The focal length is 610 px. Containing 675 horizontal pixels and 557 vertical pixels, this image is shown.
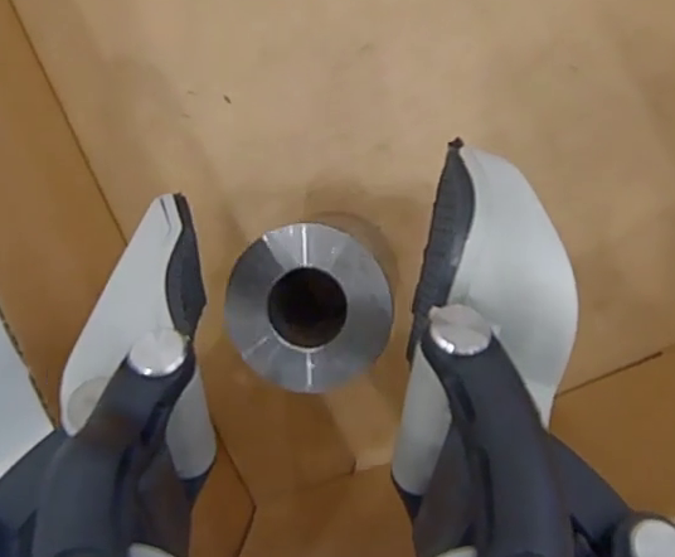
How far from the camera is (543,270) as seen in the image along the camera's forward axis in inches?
3.97

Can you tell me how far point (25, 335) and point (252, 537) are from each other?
8.9 centimetres

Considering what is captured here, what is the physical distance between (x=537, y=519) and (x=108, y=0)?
0.594 feet

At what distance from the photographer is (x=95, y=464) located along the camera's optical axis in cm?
7.5

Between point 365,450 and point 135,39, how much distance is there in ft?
0.472

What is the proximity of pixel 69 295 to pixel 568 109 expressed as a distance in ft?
0.468

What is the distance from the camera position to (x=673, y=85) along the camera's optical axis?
0.520ft

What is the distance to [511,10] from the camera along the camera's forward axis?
0.161 meters

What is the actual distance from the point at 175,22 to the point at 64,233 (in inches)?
2.81

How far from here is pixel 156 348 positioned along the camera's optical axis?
9.1 centimetres

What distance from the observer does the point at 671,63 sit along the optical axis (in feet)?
0.517

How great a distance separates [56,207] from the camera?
0.162m

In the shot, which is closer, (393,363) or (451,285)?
(451,285)

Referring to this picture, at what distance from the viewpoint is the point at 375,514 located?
16.5cm

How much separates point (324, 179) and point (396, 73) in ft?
0.122

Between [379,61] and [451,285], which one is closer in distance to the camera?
[451,285]

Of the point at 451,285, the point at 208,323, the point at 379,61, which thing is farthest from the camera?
the point at 208,323

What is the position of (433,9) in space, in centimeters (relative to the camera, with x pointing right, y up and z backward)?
(2.6, 7.6, -16.4)

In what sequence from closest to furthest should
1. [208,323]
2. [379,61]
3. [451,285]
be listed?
1. [451,285]
2. [379,61]
3. [208,323]

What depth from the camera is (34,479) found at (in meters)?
0.081

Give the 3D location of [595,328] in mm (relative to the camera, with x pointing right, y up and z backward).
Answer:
(72, -14, -174)

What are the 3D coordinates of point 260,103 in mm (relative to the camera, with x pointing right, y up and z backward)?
(-25, 52, -175)
